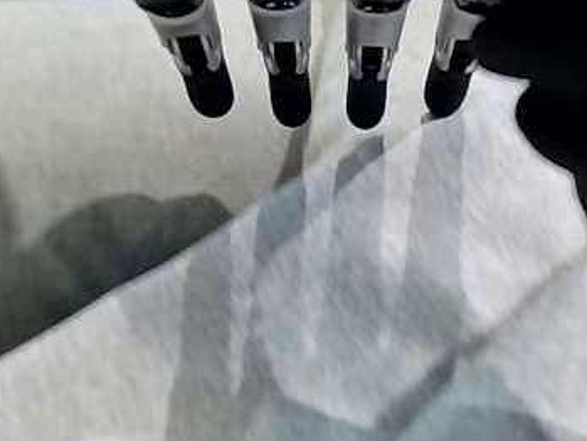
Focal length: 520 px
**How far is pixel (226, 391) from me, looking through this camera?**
Estimated at 15.7 cm.

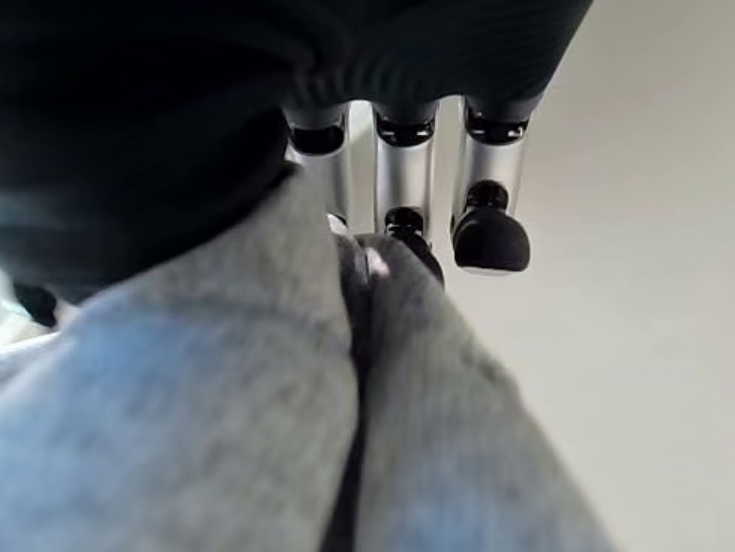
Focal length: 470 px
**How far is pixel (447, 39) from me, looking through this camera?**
Estimated at 8.4 cm.

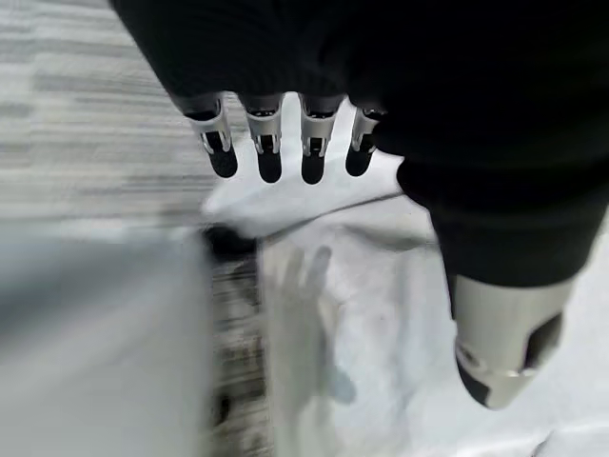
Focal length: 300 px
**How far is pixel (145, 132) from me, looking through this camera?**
Estimated at 60.3 cm.

